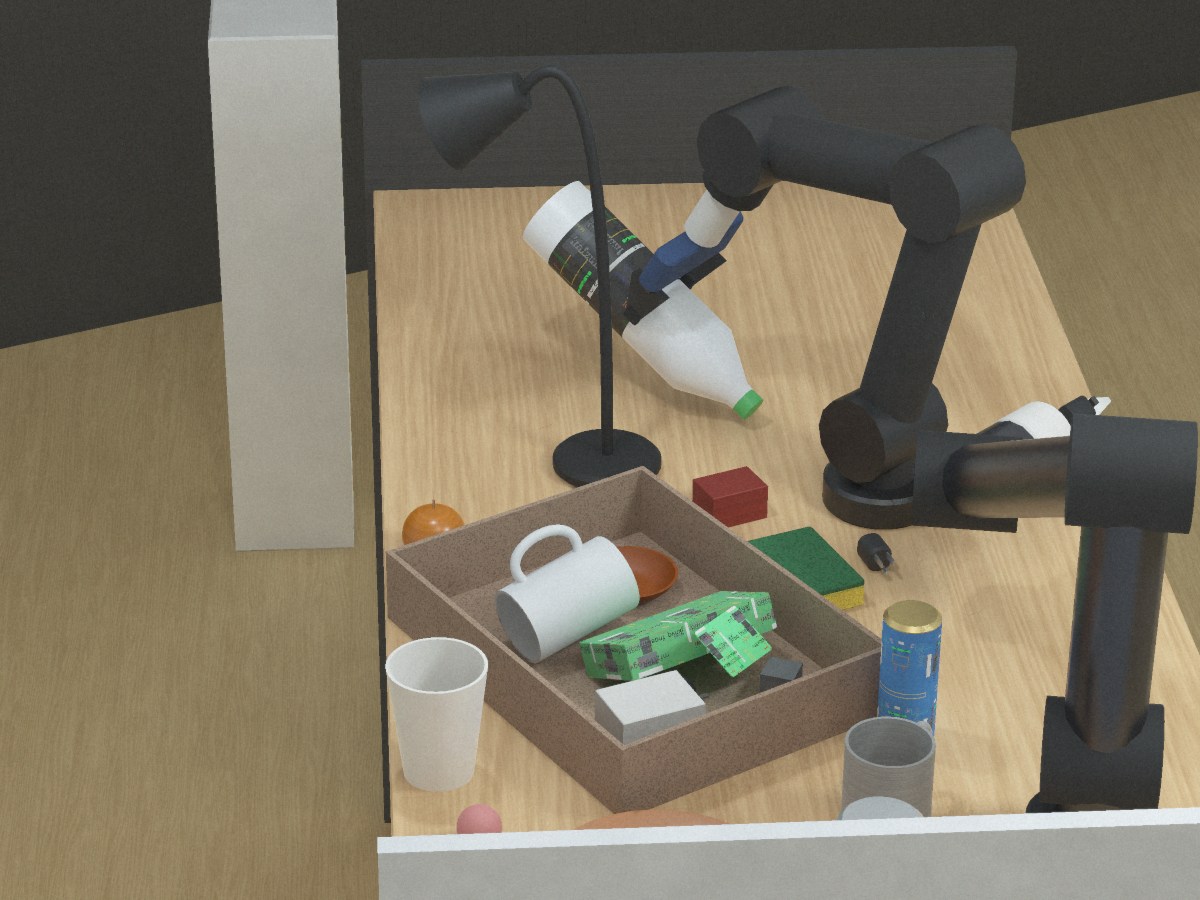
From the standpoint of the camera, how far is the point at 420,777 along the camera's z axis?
296.3cm

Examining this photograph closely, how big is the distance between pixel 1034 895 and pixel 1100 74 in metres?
4.27

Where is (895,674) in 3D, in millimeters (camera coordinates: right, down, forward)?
(266, 202, 2989)

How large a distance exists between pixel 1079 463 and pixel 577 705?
0.63m

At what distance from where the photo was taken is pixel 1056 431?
10.450ft

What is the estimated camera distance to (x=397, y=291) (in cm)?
382.9

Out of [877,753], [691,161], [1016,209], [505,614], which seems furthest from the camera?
[1016,209]

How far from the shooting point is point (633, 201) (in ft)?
13.27

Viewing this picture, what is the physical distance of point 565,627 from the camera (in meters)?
3.11

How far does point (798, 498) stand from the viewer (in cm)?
342.5

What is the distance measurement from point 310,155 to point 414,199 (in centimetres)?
81.4

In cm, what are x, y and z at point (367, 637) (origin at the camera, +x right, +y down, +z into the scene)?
(-34.5, 27.8, 493.9)

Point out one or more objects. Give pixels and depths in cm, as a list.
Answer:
- mug (564, 594): 311.3 cm
- card (733, 641): 307.0 cm

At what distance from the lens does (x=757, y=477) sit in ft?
11.10

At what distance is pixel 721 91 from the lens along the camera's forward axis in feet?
13.24

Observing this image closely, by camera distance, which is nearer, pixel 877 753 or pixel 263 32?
pixel 877 753

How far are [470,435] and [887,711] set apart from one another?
70.3 cm

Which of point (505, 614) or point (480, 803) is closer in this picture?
point (480, 803)
